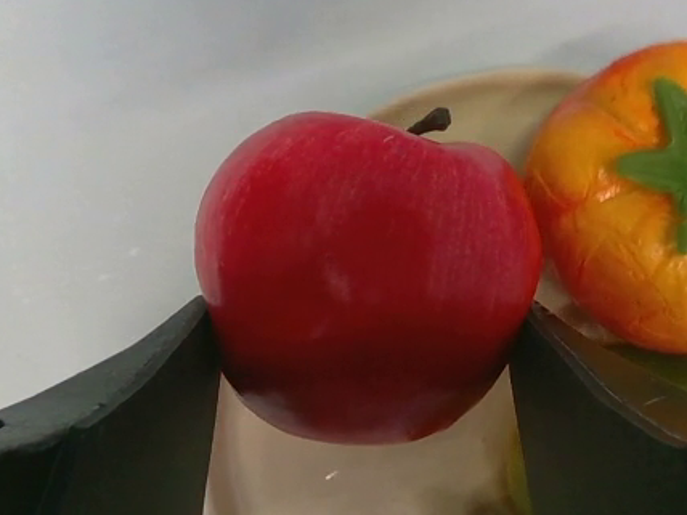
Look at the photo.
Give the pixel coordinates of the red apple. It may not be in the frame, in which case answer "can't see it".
<366, 271>

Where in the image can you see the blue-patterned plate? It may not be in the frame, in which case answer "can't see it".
can't see it

